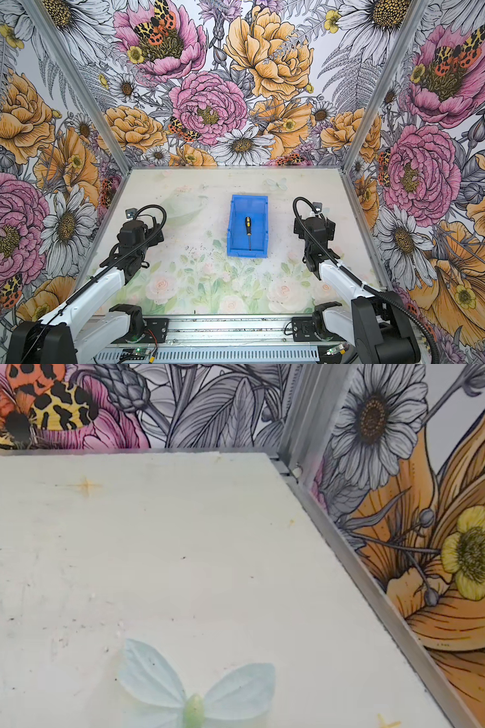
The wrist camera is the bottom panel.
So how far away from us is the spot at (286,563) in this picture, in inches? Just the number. 15.2
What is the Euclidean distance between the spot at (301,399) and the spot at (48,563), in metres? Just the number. 0.343
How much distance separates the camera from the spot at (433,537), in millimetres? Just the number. 421
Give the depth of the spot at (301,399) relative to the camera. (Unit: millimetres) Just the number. 541
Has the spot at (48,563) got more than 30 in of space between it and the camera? No.
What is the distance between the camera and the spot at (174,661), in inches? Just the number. 10.9
